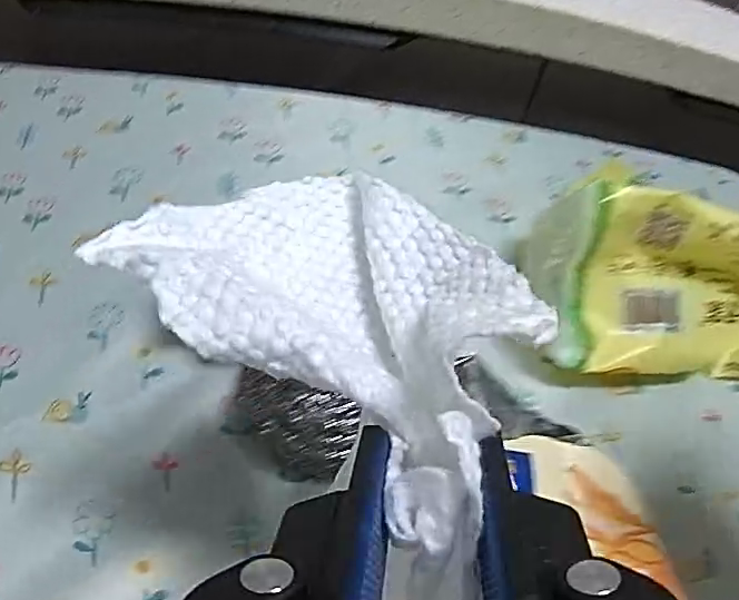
(1) Compare the depth of the paper towel at pixel (338, 291) and the scrubber at pixel (294, 424). Which is farther?
[A] the paper towel [B] the scrubber
Solution: [B]
(2) What's the depth of point (424, 175) in this frame?
[A] 160 centimeters [B] 39 centimeters [C] 80 centimeters
Solution: [B]
(3) Figure out whether point (459, 106) or point (535, 262) is nearer the camera.
[A] point (535, 262) [B] point (459, 106)
Solution: [A]
(4) what is distance of point (661, 358) to the camera
[A] 46 centimeters [B] 30 centimeters
Solution: [B]
(5) Point (170, 443): more than 33 centimeters from the lens or not?
[A] No [B] Yes
Solution: [A]
